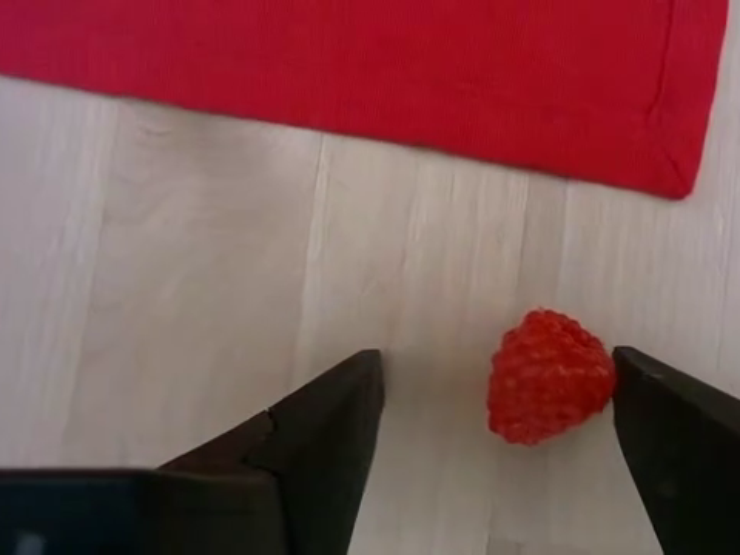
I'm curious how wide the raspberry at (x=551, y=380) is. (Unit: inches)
Just about 0.8 in.
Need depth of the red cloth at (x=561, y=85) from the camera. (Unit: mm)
The red cloth at (x=561, y=85) sits about 104 mm away.
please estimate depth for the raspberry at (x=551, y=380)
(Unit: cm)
8.9 cm.
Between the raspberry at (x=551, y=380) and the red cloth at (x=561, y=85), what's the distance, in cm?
Just about 6.1 cm.
